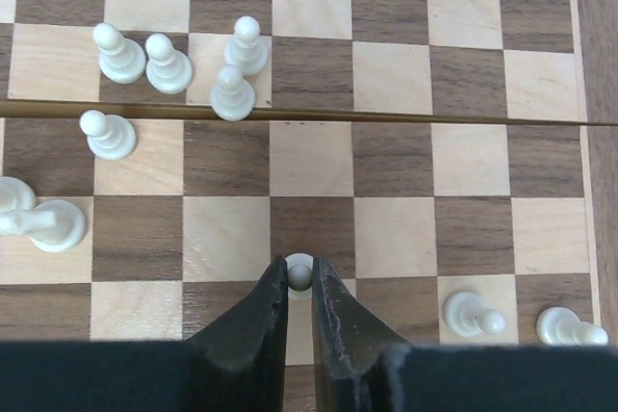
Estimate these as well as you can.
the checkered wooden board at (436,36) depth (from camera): 17.6 cm
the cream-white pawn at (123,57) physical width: 2.0 cm
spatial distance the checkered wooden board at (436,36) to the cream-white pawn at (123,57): 11.7 cm
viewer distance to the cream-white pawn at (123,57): 15.1 cm
